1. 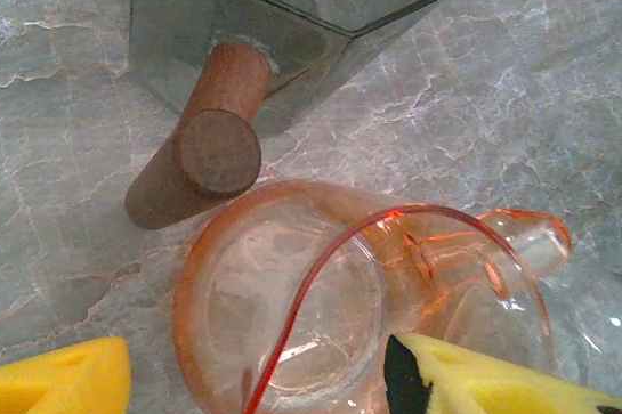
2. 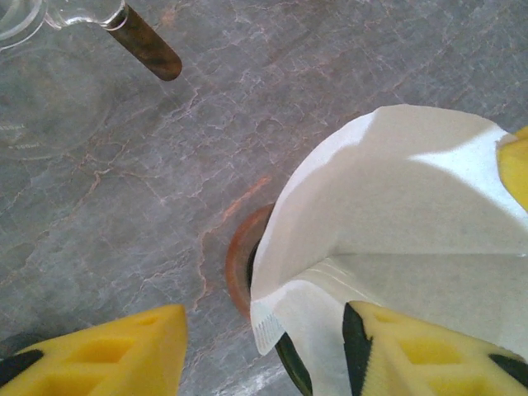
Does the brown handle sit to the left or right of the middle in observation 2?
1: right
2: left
2
